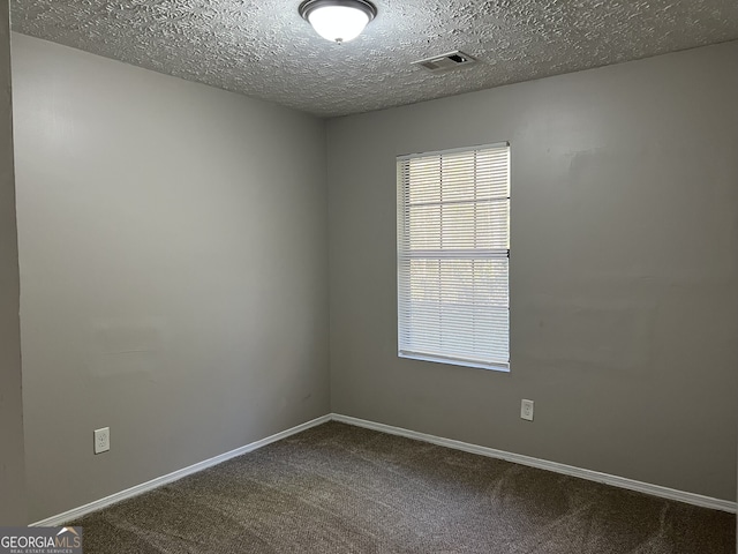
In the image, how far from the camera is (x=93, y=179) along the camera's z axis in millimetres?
2959

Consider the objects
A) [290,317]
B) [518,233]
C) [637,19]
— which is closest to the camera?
[637,19]

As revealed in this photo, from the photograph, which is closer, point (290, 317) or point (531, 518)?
point (531, 518)

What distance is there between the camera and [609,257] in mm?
3203

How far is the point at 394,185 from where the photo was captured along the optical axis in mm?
4070

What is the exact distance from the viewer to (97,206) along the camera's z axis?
2975 mm

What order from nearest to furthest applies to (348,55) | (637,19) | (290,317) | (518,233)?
(637,19) → (348,55) → (518,233) → (290,317)

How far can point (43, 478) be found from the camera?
2.77 metres

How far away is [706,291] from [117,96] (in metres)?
3.34

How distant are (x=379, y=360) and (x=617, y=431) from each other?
1707 mm

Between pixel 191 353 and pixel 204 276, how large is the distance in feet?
1.61

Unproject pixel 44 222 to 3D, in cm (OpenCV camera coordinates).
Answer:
(-161, -27, 275)

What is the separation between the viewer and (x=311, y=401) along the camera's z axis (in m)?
4.36

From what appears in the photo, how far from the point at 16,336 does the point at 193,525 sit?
2.33 metres

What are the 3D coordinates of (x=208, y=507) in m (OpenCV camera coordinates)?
(-0.87, 1.24, 3.00)

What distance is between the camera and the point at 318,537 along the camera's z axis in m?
2.70

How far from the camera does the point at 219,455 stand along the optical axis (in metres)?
3.67

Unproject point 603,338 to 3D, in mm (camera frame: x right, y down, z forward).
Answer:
(1368, 360, 3238)

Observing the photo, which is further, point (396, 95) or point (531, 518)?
point (396, 95)

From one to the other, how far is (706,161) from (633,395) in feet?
4.35

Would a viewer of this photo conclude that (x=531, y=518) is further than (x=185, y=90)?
No

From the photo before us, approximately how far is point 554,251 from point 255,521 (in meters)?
2.29

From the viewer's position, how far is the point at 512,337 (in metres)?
3.58
